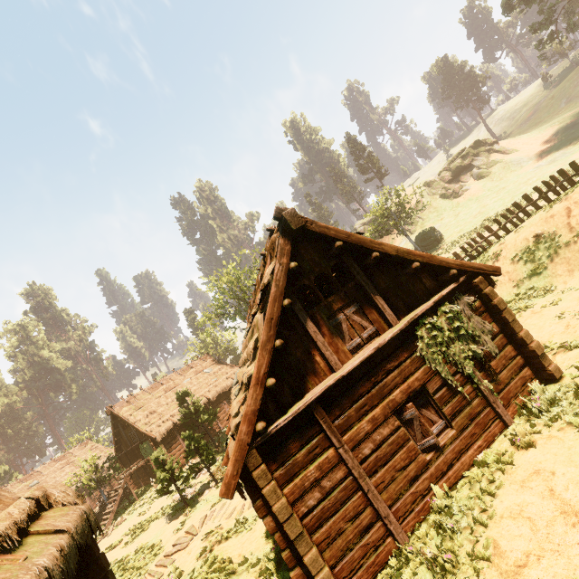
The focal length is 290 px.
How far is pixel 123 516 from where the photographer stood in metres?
21.2

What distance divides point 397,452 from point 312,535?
2547 millimetres

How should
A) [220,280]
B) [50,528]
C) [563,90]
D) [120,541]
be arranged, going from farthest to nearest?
[563,90] → [220,280] → [120,541] → [50,528]

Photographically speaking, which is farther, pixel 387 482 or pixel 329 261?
pixel 329 261

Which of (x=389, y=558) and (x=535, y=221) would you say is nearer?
(x=389, y=558)

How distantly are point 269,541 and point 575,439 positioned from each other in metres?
8.94

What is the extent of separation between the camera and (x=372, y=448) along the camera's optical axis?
22.1 ft

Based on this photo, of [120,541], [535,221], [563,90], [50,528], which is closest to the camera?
[50,528]

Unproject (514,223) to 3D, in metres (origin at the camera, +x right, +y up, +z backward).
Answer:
(14.10, 4.11, -18.16)

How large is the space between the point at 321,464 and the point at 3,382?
9067cm

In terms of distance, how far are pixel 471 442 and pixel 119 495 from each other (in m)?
25.8

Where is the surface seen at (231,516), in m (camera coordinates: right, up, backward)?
(-2.53, -9.84, -12.57)

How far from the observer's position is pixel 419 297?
8445 mm

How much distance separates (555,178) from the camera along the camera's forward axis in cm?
1588

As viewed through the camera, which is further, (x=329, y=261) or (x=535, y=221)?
(x=535, y=221)

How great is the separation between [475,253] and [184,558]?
2535 centimetres

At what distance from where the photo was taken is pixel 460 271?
8.43m

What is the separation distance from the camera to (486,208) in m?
35.9

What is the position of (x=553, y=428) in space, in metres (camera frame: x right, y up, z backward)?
(6.00, -3.16, -6.58)

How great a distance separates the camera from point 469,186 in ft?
146

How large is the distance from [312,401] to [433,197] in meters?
52.3

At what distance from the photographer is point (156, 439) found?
2431 centimetres

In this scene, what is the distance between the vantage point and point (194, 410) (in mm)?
24609
